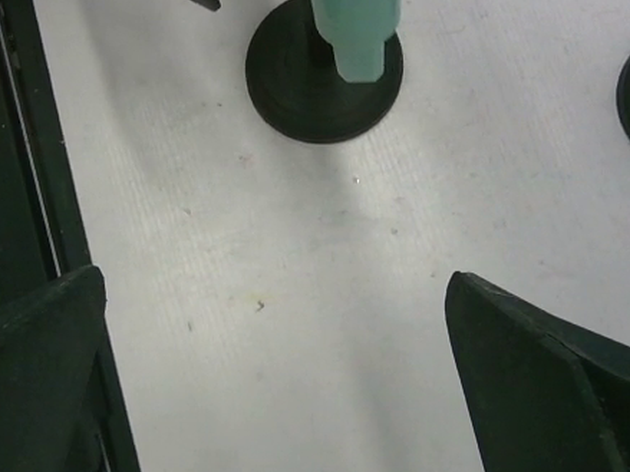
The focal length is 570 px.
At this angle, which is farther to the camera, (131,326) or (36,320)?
(131,326)

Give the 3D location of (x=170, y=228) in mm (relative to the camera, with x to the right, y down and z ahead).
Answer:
(-101, -5, 389)

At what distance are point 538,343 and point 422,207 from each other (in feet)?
0.94

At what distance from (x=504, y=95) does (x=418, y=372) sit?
19.4 centimetres

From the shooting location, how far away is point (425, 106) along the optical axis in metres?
0.39

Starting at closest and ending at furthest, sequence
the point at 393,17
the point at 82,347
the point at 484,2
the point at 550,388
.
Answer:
the point at 550,388, the point at 82,347, the point at 393,17, the point at 484,2

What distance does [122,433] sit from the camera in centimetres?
37.7

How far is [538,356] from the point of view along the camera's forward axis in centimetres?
9.9

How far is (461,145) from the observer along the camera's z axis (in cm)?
38.3

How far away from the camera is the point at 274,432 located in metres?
0.37

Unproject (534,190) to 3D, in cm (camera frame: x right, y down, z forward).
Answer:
(14.4, -3.0, 37.7)

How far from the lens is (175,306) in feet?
1.25

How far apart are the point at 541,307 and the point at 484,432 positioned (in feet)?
0.87

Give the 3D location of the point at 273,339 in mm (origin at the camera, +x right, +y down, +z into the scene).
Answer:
(-28, 68, 375)

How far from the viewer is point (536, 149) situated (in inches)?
14.96

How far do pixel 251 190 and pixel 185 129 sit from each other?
6.6cm

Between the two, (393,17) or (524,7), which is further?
(524,7)

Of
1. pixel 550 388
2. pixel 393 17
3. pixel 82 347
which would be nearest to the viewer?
pixel 550 388

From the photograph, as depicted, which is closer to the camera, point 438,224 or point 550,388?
point 550,388

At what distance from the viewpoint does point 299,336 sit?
374 mm

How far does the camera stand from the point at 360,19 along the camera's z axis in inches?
7.62

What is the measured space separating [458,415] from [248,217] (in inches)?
7.30

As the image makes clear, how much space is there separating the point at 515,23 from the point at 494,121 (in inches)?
2.86
